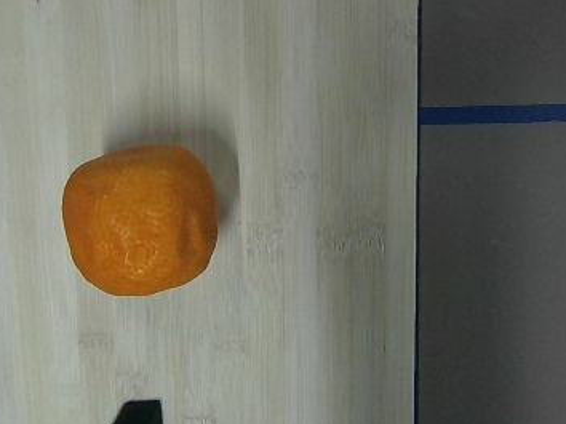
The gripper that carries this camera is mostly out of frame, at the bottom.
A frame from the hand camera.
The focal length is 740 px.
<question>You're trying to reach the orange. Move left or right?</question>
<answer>left</answer>
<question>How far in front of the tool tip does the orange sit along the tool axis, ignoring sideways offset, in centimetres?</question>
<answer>around 18.5 centimeters</answer>
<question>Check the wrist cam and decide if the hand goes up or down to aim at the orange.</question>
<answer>up</answer>
